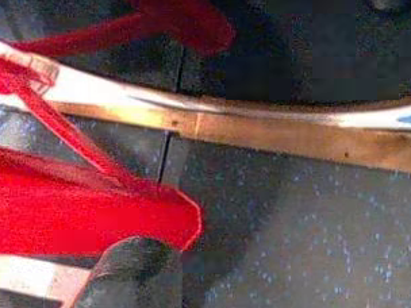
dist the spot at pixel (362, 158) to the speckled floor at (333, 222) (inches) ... 4
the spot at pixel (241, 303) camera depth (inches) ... 25
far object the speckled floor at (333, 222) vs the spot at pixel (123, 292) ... speckled floor at (333, 222)
